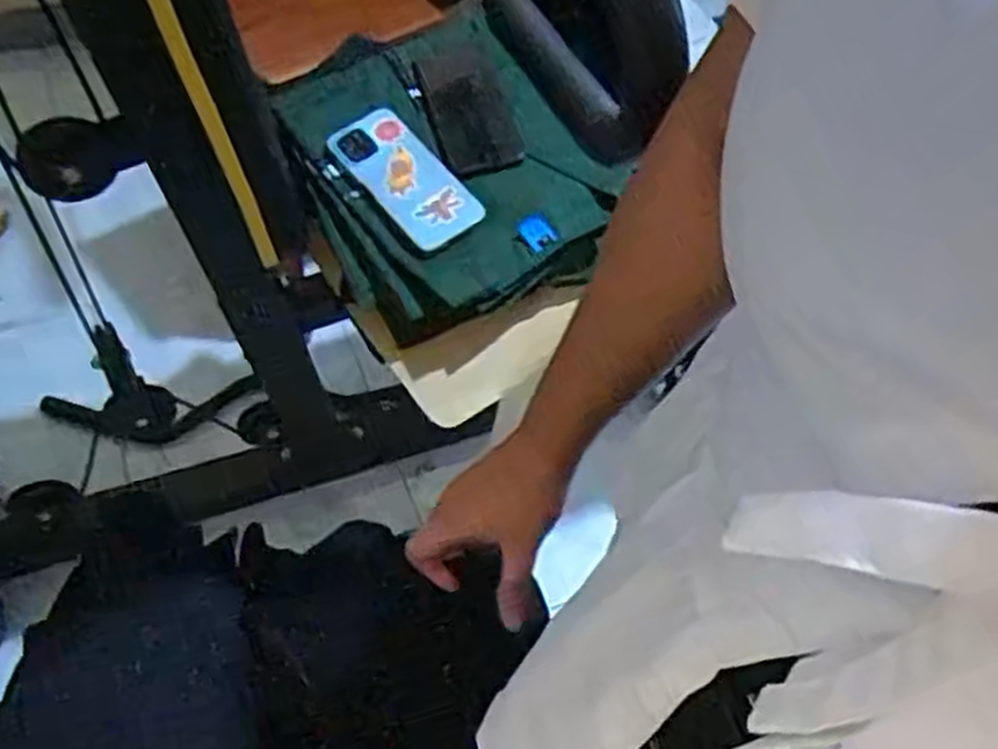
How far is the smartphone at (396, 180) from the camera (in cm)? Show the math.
Edges: (351, 122), (459, 236)
Real size across the view ≈ 15.4 cm
Size in pixels = sqrt((459 - 351)^2 + (236 - 122)^2) = 157 px
Focal length ≈ 900 px
Distance = focal length * real size / size in pixels = 900 * 15.4 / 157 = 88.3 cm
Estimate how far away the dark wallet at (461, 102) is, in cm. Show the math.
Edges: (446, 49), (493, 172)
Real size across the view ≈ 14.3 cm
Size in pixels = sqrt((493 - 446)^2 + (172 - 49)^2) = 132 px
Distance = focal length * real size / size in pixels = 900 * 14.3 / 132 = 97.5 cm
